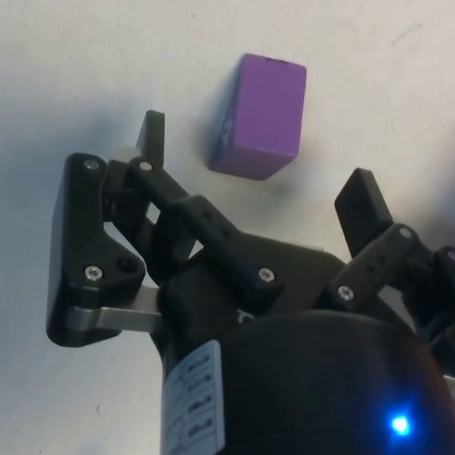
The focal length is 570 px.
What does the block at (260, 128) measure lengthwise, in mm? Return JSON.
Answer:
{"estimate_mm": 57}
